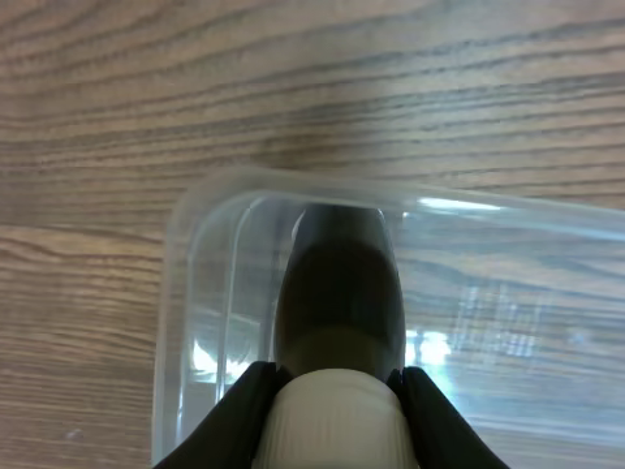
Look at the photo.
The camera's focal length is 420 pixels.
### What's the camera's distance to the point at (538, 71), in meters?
0.173 m.

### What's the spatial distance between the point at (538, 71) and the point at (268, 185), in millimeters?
126 mm.

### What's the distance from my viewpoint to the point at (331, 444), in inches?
2.6 in.

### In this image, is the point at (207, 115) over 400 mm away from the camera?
No.

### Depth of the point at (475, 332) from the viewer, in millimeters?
200 mm.

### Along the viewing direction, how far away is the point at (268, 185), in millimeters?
194 mm.

